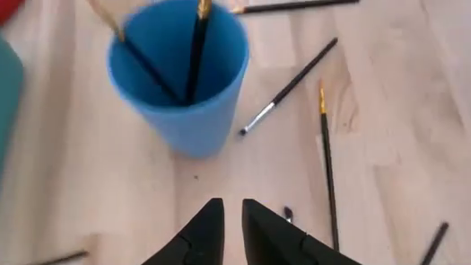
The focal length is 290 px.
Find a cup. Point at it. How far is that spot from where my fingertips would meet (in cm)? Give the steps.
Where the fingertips would meet: pixel (233, 214), depth ≈ 11.0 cm
Cup: pixel (178, 75), depth ≈ 24.8 cm
Ahead = object depth - fingertip depth = 24.8 - 11.0 = 13.8 cm
Right of the fingertips ≈ -3.5 cm
Down from the fingertips ≈ -9.4 cm
Straight-line distance = sqrt(ahead^2 + right^2 + down^2) = sqrt(13.8^2 + (-3.5)^2 + (-9.4)^2) = 17.1 cm
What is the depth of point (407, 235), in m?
0.248
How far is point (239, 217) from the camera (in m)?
0.263
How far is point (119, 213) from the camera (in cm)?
27.2
